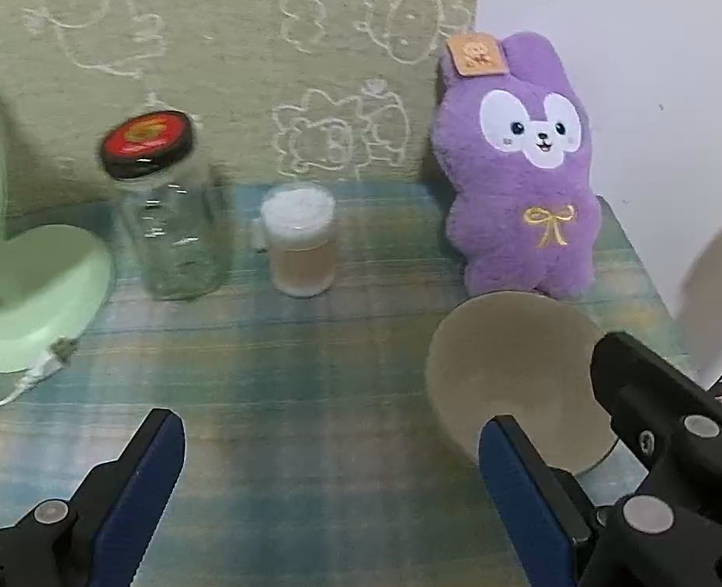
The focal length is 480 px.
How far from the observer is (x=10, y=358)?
316 mm

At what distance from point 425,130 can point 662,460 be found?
40.5cm

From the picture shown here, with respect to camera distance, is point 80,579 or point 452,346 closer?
point 80,579

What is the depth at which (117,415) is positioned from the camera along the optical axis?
0.997 ft

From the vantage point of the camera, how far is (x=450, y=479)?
0.285 meters

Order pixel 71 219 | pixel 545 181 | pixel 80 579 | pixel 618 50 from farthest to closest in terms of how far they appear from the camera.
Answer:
1. pixel 71 219
2. pixel 618 50
3. pixel 545 181
4. pixel 80 579

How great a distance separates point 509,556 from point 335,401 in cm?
15.6

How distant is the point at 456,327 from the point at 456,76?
0.654ft

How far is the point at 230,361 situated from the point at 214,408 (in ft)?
0.132

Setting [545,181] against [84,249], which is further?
[84,249]

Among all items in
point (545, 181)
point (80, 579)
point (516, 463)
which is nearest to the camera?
point (80, 579)

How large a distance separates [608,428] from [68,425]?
0.360 m

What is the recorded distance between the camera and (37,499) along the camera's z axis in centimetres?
25.4

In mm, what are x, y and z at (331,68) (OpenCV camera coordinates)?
(-23, -191, 374)

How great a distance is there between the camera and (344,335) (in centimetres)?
35.7

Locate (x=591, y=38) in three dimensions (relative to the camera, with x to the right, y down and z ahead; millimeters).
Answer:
(216, -232, 357)

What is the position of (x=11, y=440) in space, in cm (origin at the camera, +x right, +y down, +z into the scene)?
(-26.5, 11.4, 28.0)

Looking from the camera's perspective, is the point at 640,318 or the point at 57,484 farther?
the point at 640,318

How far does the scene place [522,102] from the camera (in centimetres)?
32.9

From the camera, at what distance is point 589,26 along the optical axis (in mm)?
349

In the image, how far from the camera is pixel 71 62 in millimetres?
327

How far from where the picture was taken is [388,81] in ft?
1.273

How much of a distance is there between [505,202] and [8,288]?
1.377 ft
